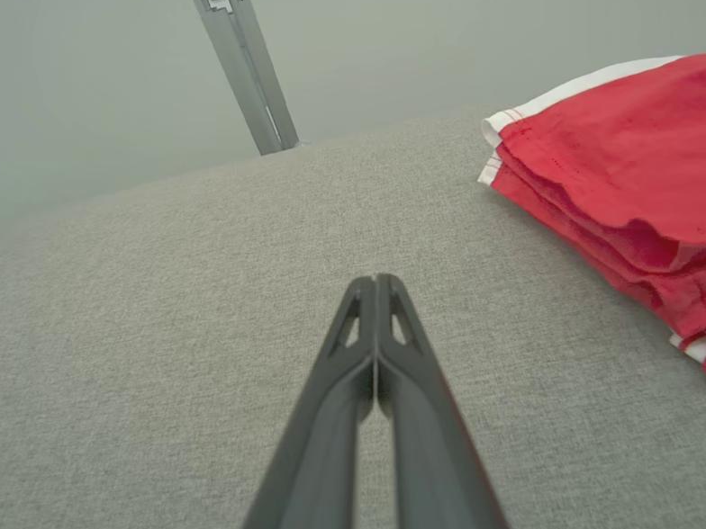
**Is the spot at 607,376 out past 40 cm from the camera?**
No

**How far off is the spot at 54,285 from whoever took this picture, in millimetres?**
Approximately 329 mm.

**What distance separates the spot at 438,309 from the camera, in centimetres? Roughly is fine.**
22 cm from the camera.

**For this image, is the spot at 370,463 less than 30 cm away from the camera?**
Yes

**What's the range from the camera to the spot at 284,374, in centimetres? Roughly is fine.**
Looks like 21 cm.

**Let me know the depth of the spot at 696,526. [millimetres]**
Somewhere near 137 mm.

